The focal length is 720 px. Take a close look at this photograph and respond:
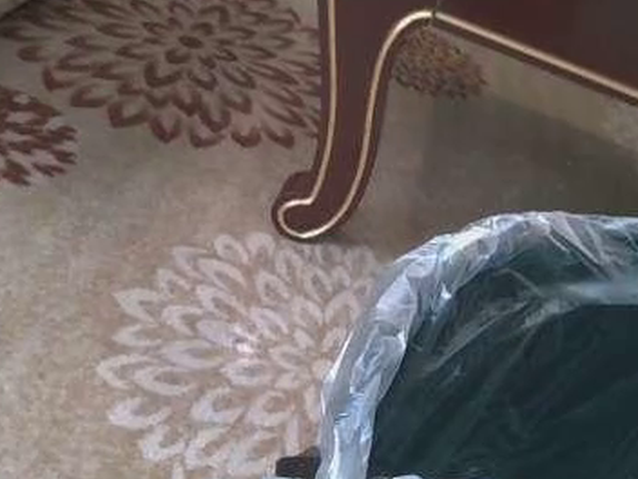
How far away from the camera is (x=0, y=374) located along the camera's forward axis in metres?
0.617

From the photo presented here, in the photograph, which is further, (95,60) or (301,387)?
(95,60)

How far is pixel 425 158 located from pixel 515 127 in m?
0.275

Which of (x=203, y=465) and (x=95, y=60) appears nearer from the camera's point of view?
(x=203, y=465)

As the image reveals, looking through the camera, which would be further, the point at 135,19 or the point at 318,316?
the point at 135,19

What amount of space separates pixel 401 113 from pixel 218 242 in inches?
19.74

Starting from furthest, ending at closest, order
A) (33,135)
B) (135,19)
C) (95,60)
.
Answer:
1. (135,19)
2. (95,60)
3. (33,135)

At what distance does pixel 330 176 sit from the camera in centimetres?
82.8

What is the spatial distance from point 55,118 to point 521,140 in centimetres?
78.1

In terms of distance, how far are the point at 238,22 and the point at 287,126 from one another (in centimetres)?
31.4

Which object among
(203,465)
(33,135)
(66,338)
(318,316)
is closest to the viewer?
(203,465)

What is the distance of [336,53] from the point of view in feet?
2.434

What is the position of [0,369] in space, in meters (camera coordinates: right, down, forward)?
(-0.285, 0.116, 0.620)

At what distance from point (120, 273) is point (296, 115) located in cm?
45.7

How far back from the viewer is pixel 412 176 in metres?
1.077

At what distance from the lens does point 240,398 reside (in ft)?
2.227

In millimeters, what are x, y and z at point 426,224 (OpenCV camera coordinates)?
(148, -20, 997)

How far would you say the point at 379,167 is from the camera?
1.066m

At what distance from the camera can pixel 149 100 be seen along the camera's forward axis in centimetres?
102.0

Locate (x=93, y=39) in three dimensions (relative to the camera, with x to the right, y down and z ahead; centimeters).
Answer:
(-34.2, -30.2, 109.6)

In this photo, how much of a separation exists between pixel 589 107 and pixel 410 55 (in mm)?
399

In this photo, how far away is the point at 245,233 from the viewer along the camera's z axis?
2.835 feet

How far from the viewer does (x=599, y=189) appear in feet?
4.044
